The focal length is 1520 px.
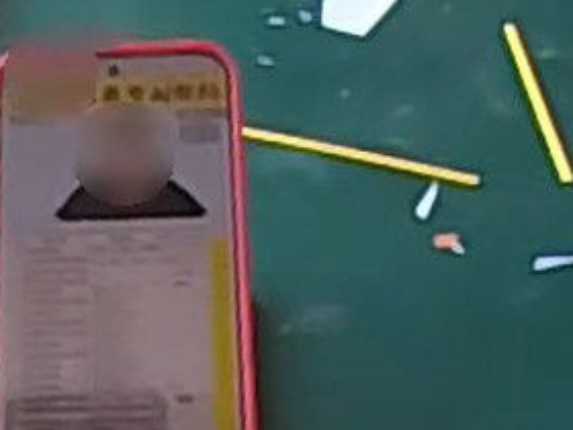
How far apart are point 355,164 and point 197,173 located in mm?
158

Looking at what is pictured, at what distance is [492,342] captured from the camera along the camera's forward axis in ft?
1.799

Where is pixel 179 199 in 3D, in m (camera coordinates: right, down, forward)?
(-0.034, -0.005, 0.475)

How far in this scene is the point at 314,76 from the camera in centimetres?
66.8

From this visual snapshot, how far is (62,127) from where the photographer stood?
47.7 cm

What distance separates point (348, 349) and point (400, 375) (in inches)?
0.79

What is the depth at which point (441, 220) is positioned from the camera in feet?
1.973

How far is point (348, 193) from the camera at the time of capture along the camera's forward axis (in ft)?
2.003

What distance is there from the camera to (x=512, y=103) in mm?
653

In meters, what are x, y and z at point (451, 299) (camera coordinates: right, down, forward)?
(0.060, 0.031, 0.567)

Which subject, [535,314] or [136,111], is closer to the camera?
[136,111]

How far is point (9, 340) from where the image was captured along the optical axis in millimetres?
457

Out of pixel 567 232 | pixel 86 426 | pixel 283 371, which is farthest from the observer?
pixel 567 232

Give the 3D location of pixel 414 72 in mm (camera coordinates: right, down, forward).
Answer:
(56, -63, 672)

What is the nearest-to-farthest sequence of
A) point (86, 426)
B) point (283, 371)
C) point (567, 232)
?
point (86, 426) < point (283, 371) < point (567, 232)

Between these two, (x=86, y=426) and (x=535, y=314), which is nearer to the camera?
(x=86, y=426)

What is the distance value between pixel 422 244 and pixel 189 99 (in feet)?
0.471

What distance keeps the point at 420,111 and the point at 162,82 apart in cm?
19.2

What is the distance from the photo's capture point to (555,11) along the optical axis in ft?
2.319

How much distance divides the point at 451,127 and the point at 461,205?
0.048 meters

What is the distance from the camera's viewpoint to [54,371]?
0.456m

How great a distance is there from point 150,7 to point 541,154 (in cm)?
19.9
